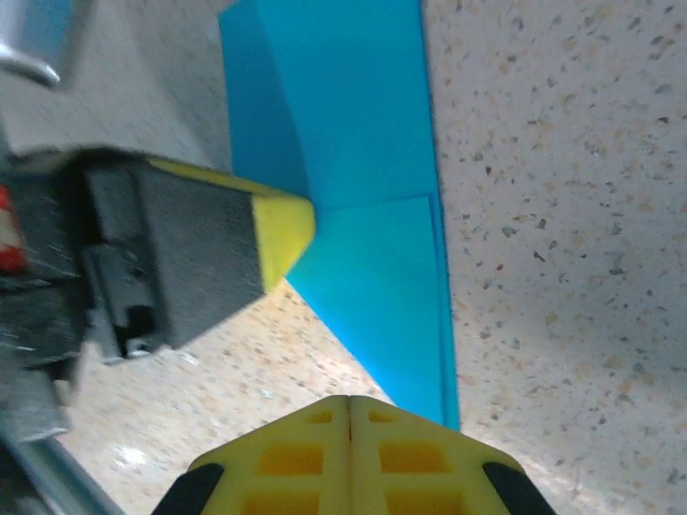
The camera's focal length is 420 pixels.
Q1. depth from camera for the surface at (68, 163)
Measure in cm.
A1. 11.2

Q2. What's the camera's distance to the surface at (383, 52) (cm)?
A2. 15.4

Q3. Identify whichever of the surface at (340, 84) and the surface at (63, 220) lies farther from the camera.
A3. surface at (340, 84)

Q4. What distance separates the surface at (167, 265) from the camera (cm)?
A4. 12.6

